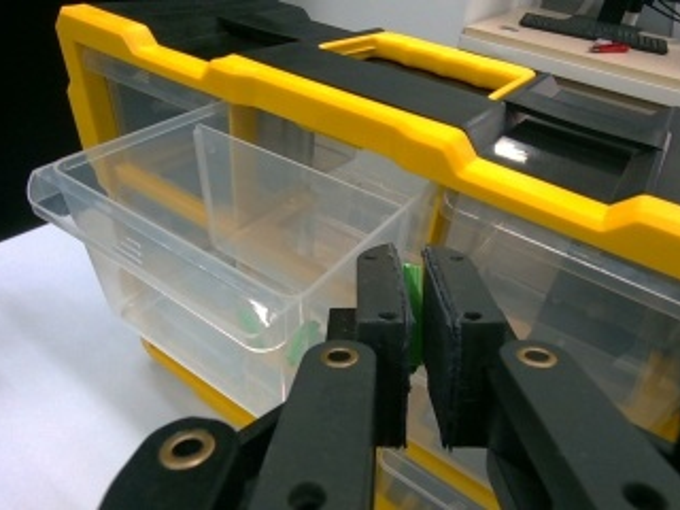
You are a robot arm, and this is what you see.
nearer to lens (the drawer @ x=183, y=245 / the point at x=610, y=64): the drawer @ x=183, y=245
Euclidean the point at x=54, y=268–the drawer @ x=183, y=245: 51.1 centimeters
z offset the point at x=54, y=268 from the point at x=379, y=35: 25.7 centimeters
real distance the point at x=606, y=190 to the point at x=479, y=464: 16.5 centimeters
